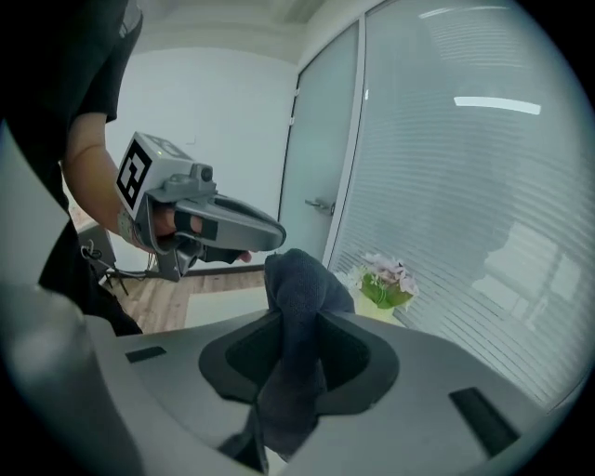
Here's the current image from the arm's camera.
greater camera distance (the spot at 257,175, the cloth at 299,307): the spot at 257,175
lens-to-spot at 350,254 distance: 0.617m
depth to the spot at 356,153: 0.541m
the spot at 200,153 depth: 1.007m
closest to lens, the spot at 342,230 or the spot at 286,218: the spot at 342,230
